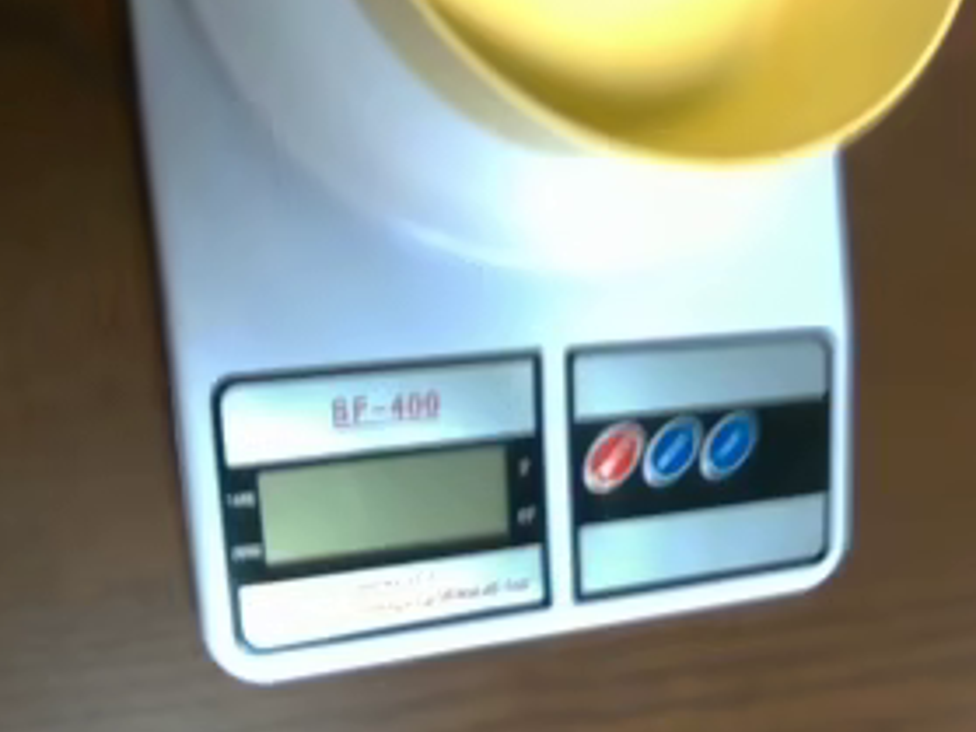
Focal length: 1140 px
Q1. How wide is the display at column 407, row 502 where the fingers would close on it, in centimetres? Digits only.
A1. 1.8

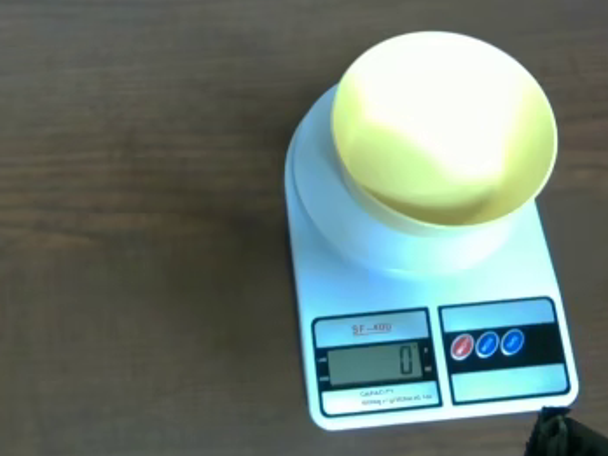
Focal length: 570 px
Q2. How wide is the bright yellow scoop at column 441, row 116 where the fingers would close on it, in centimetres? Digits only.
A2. 11.7

